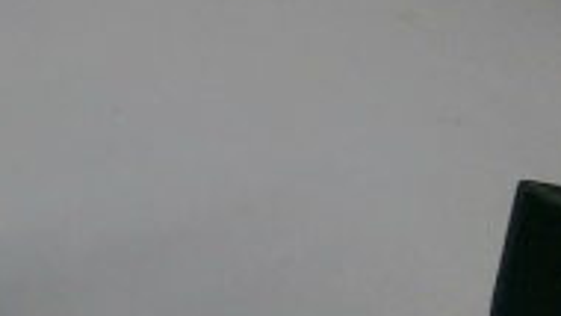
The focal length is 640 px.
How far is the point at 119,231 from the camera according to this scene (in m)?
0.190

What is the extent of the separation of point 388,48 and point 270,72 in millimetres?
64

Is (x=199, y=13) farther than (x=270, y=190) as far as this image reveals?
Yes

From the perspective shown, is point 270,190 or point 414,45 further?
point 414,45

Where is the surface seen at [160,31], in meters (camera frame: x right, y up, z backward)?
(-0.048, 0.051, -0.255)

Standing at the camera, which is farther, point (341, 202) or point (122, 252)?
point (341, 202)

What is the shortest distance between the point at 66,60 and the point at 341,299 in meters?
0.127

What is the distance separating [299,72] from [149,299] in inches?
4.93

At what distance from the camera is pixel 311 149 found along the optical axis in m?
0.243

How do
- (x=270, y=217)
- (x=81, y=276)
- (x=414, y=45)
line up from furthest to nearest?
(x=414, y=45)
(x=270, y=217)
(x=81, y=276)

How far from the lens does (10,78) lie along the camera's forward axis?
0.211 meters

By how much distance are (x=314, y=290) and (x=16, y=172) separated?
10.0 centimetres

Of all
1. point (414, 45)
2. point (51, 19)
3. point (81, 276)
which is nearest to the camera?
point (81, 276)

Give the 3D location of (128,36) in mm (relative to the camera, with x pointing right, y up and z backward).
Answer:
(-59, 47, -246)

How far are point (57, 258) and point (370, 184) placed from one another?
0.118 meters

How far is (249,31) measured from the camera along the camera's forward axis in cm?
27.5

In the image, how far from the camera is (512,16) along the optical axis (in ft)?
1.167

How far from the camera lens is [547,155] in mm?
293

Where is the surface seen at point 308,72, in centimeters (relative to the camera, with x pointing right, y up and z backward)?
(1.0, 3.4, -27.2)

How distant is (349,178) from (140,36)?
0.096m

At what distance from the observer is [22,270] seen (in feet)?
0.555

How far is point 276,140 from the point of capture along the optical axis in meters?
0.240

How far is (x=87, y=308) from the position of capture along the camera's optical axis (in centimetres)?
17.0
